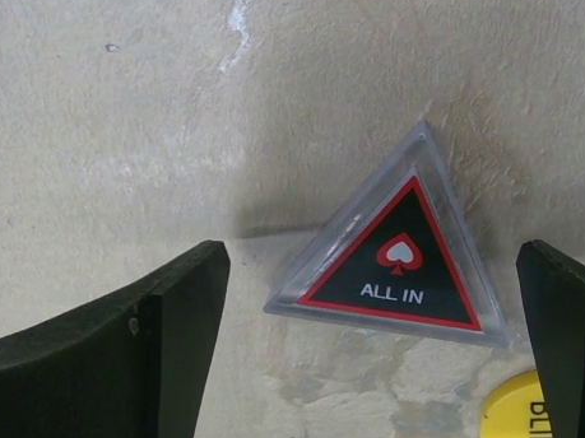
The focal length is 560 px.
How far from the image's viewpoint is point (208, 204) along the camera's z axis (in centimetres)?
16.1

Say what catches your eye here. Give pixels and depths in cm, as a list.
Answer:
- worktop [18,73]: 15.1 cm

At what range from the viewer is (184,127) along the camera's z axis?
14.9cm

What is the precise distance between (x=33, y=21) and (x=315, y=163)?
7.6cm

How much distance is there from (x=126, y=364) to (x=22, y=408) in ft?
0.09

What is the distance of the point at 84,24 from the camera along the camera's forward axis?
140 millimetres

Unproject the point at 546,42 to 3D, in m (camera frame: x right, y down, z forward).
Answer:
(0.057, -0.040, 0.117)

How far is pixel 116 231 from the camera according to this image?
0.567ft

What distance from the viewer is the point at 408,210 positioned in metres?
0.14

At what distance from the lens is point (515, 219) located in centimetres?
14.2

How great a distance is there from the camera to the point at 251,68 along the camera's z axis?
13.6cm

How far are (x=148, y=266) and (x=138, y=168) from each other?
3.4 cm

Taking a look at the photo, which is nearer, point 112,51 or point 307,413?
point 112,51

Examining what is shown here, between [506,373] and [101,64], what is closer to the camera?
[101,64]

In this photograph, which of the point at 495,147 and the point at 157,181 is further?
the point at 157,181

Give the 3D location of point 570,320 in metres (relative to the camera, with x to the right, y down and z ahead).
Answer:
(0.055, 0.020, 0.105)

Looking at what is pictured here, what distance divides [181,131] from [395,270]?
0.07 meters

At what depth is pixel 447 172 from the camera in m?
0.14
